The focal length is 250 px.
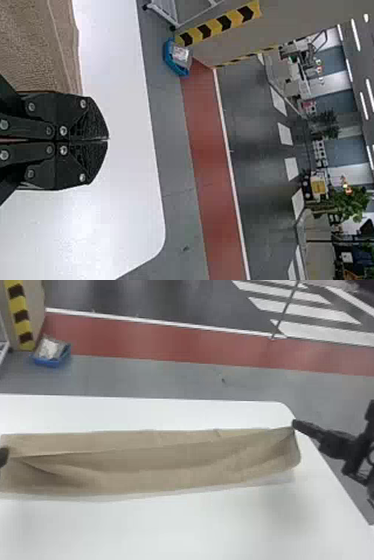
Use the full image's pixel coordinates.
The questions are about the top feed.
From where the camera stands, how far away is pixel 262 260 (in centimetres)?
335.6

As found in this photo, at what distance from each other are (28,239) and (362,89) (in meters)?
12.229

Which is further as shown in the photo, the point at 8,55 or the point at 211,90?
the point at 211,90

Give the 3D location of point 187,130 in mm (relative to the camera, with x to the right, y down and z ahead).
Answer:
(6, -88, 2250)

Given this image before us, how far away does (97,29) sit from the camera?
40.3cm

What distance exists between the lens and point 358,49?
8912mm

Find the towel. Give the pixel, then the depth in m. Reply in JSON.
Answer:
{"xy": [29, 46], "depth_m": 0.285}

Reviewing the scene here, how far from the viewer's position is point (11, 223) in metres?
0.251

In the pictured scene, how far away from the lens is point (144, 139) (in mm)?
447

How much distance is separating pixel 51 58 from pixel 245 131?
3636 millimetres

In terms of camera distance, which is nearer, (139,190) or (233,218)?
(139,190)

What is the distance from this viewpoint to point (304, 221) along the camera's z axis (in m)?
6.612

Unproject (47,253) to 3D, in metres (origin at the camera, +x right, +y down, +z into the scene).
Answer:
(-0.149, 0.122, 0.273)

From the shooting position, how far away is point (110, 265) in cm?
33.5

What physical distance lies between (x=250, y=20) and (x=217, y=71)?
1.177 metres

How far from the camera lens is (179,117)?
217.0 cm

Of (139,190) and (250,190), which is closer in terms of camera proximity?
(139,190)

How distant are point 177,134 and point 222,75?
162.8 centimetres
